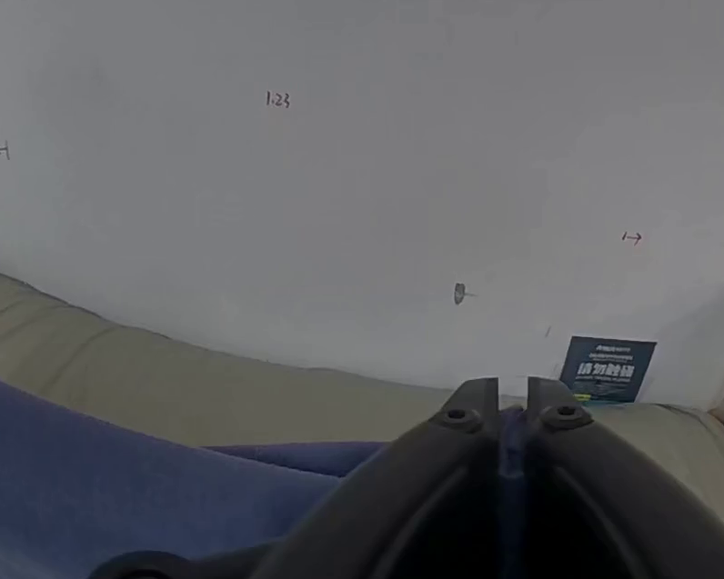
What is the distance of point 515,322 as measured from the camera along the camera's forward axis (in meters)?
0.900

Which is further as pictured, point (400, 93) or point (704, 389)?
point (704, 389)

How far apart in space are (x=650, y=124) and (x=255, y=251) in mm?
696

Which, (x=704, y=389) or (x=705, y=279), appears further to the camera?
(x=704, y=389)

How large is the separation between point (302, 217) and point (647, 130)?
0.579 metres

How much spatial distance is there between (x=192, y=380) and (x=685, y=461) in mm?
855

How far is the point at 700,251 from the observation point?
0.768 meters

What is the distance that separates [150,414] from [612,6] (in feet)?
3.125

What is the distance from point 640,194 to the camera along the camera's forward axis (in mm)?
736

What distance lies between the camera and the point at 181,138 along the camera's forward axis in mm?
830

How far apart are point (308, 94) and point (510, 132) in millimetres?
316

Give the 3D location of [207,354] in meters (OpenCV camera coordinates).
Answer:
(-0.291, 0.128, 0.964)

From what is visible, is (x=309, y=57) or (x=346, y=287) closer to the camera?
(x=309, y=57)

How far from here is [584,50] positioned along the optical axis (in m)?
0.639

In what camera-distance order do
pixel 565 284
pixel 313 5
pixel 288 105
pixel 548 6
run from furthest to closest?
pixel 565 284 > pixel 288 105 > pixel 313 5 > pixel 548 6

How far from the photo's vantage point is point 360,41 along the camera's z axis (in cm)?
69.8

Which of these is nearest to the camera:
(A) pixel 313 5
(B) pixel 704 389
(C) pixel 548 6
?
(C) pixel 548 6

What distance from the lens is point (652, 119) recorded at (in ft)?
2.196

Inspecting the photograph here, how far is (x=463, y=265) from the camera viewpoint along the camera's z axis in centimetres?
85.7

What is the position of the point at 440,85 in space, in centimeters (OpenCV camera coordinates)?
(10.8, -29.7, 71.0)

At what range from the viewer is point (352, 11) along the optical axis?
26.67 inches

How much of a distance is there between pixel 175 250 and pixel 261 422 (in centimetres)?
34.5

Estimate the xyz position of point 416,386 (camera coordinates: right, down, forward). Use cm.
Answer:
(9.7, 18.7, 99.2)
